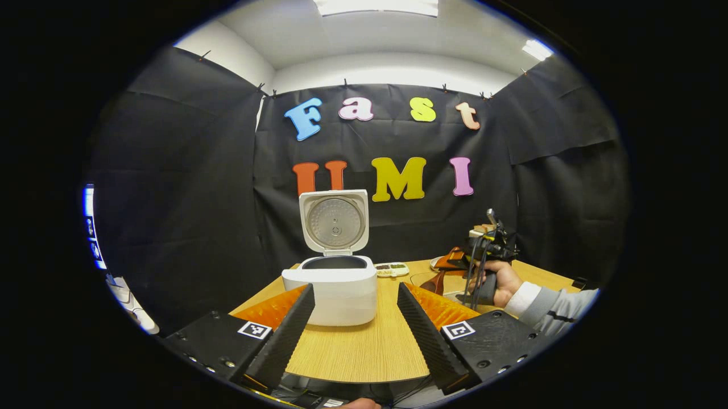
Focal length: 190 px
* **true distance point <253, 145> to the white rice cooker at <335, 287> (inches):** 43.2
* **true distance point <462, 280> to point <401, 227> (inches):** 21.1
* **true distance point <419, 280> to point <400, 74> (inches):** 60.0
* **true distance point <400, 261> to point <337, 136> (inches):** 36.5
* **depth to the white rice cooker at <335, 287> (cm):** 32.5
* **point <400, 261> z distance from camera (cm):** 103.6
